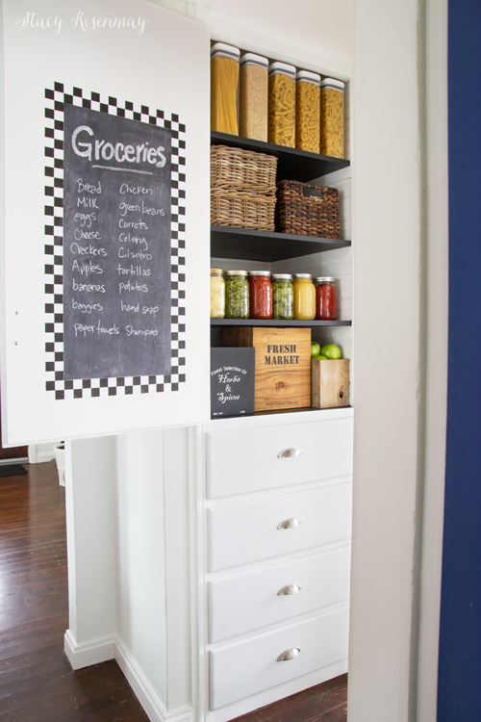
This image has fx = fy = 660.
[INFO] the jar of red salsa at (260, 295) actual length: 0.17 m.
[INFO] the glass storage canister at (224, 88) measured width: 0.09 m.
[INFO] the jar of green beans at (237, 295)_width: 0.08 m.
[INFO] the jar of red salsa at (260, 295) measured width: 0.08 m.
[INFO] object length the wooden crate at (277, 365): 0.33 m.
[INFO] the wooden crate at (277, 365) span across: 0.23 m.
